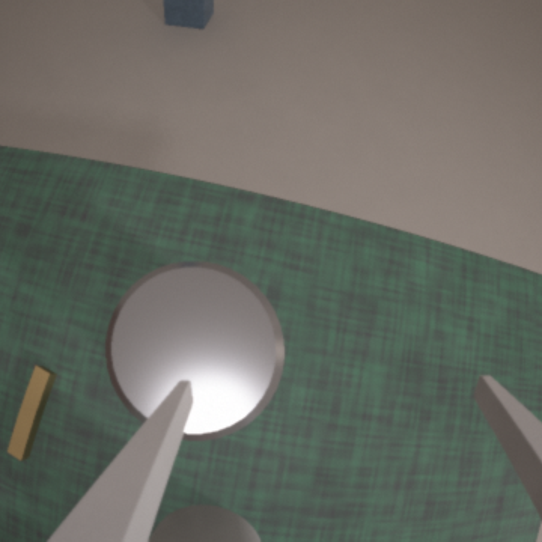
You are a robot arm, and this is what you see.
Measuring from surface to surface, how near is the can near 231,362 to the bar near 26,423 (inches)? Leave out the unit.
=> 2.9
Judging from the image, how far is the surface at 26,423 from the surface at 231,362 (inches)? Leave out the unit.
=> 7.1
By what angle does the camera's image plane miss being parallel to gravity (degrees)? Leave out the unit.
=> 72
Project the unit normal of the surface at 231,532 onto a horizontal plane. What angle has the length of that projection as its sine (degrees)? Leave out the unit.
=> 88
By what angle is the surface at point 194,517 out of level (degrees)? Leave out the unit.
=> 87
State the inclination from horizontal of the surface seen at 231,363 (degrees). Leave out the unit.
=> 0
